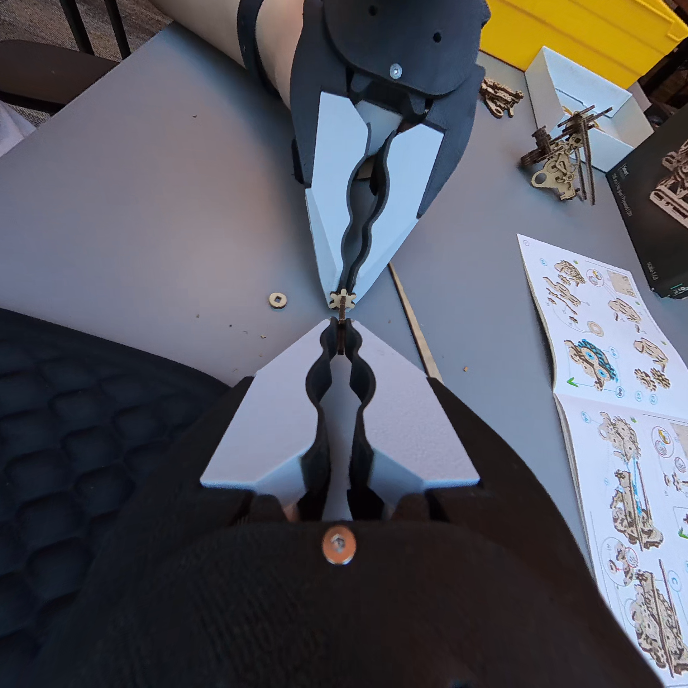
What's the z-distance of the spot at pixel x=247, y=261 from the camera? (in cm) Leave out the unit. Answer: 17.7
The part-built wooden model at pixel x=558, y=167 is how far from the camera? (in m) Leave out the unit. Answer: 0.294
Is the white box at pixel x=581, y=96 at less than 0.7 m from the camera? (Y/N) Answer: Y
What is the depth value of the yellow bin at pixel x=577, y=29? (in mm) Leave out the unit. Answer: 394
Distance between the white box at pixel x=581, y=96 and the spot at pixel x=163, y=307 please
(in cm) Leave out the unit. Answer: 66.2
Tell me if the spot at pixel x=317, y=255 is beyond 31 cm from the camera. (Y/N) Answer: N
